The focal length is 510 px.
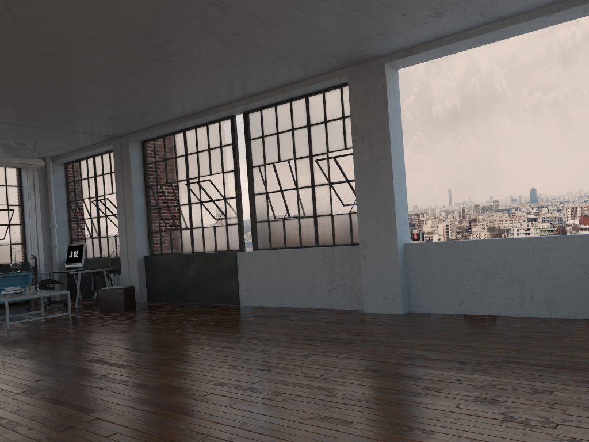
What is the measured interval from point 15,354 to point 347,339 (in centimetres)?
362

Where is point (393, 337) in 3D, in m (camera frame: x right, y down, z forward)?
(0.98, 1.02, 5.08)

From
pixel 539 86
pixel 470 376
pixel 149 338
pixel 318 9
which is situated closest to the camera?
pixel 470 376

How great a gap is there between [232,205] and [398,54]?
12.3 feet

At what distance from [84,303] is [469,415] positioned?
9.45m

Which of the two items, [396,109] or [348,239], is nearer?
[396,109]

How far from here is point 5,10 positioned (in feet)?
14.9

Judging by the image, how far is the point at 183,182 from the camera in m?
9.43

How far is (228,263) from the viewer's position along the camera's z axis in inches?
336

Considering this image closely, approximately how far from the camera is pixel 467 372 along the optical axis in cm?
372

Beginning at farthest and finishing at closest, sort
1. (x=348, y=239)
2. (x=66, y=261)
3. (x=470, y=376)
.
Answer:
(x=66, y=261) > (x=348, y=239) > (x=470, y=376)

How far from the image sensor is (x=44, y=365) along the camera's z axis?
4.92 meters

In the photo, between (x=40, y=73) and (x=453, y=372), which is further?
(x=40, y=73)

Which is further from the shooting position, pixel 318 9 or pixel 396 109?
pixel 396 109

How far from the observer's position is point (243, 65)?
642cm

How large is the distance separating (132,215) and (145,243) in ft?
1.99

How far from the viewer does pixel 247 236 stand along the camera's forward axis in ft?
138

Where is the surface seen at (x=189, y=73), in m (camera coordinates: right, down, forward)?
(-1.35, -2.08, 6.56)

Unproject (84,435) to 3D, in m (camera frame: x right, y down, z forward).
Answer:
(-1.23, 1.17, 2.99)

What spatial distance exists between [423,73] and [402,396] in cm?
3473

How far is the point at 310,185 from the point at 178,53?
2.72m

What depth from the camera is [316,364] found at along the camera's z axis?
4.23 m

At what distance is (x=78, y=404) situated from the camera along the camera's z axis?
3599mm
